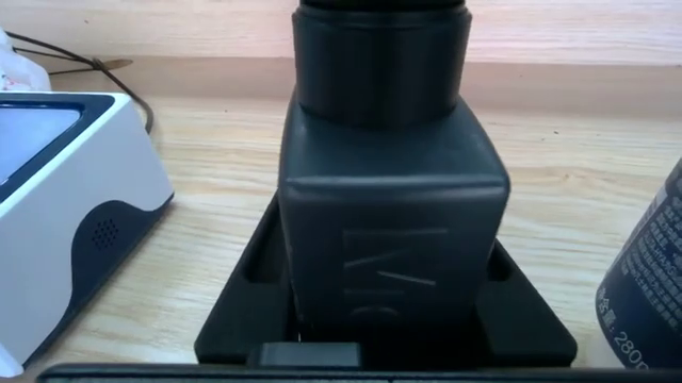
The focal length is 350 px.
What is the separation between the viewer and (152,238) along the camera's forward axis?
0.643 ft

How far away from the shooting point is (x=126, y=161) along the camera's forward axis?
0.168m

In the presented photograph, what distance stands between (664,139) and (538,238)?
0.156m

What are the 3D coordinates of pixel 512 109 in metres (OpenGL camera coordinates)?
(0.148, 0.071, -0.295)

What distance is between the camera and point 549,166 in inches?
9.05

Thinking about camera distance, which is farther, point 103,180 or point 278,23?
point 278,23

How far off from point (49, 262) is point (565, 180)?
0.270 metres

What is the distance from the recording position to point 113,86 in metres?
0.391

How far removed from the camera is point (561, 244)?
7.04 inches

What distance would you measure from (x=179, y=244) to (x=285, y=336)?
0.477 ft

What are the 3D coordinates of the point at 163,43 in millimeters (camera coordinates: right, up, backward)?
(-237, 202, -469)

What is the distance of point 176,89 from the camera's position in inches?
14.81

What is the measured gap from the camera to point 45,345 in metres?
0.133

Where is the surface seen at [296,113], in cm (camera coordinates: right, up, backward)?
(-0.8, 1.6, -7.0)

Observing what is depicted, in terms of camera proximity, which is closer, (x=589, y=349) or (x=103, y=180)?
(x=589, y=349)

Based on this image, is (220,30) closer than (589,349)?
No

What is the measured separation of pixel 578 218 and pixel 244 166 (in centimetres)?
21.1

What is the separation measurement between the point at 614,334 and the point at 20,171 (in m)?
0.209

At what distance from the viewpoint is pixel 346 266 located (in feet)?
0.206

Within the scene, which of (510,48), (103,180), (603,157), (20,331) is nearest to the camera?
(20,331)

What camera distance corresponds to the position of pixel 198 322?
0.154 m

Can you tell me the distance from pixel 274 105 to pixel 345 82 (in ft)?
0.936

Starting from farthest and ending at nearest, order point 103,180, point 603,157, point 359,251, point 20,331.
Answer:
point 603,157 > point 103,180 > point 20,331 > point 359,251
